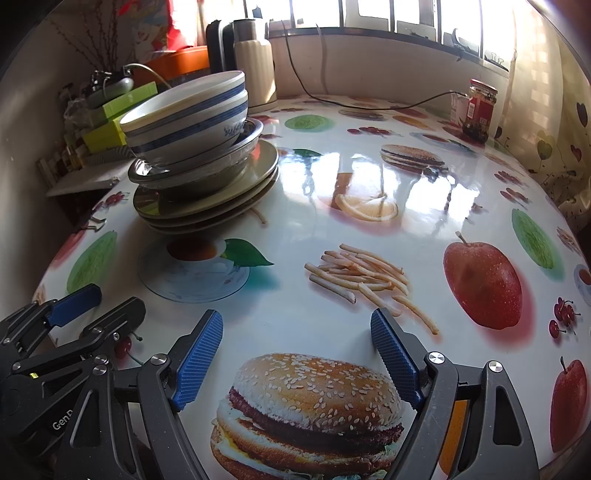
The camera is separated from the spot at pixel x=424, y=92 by 45 centimetres.
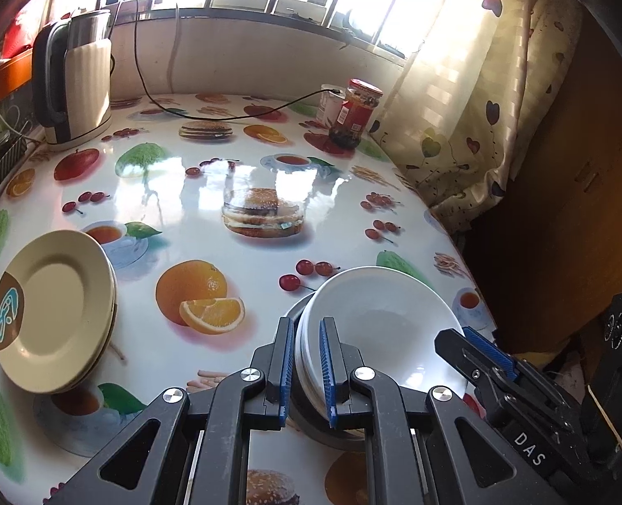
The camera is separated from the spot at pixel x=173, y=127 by 35 centimetres.
